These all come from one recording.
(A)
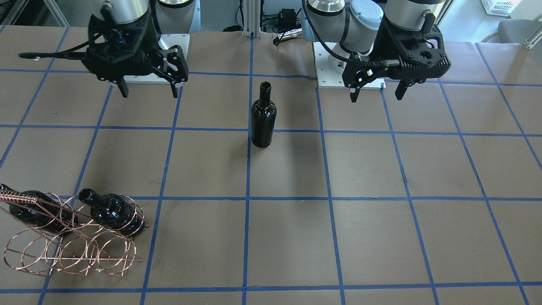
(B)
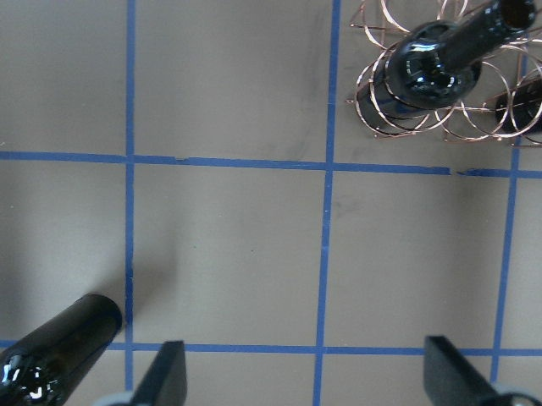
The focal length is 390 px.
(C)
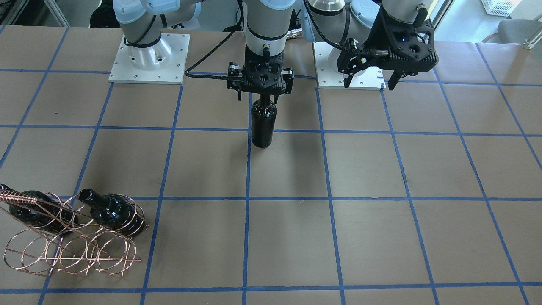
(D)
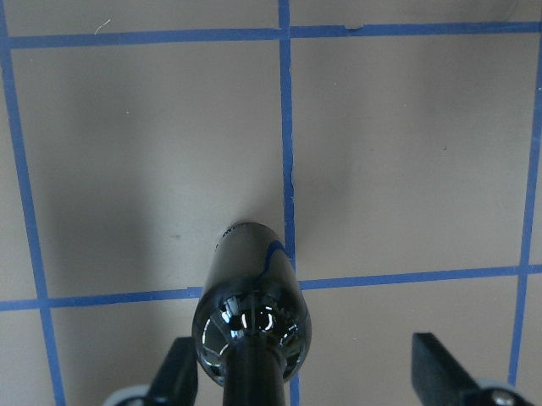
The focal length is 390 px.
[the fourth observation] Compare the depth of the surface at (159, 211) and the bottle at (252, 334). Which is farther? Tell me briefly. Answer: The surface at (159, 211), it's more distant.
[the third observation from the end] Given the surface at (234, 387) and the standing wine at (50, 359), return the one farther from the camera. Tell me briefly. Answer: The surface at (234, 387), it's more distant.
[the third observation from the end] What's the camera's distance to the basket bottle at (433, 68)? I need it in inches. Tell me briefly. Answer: About 12.0 in.
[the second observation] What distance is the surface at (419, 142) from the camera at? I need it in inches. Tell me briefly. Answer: About 19.1 in from the camera.
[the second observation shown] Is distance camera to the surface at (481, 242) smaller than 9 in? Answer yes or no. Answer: No.
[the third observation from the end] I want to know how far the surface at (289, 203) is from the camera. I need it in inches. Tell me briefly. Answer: I'd say 19.2 in.
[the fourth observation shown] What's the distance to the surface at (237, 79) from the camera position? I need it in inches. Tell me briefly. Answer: Maybe 13.8 in.
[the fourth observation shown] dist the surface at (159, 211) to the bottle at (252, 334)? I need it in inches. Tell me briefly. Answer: 7.6 in
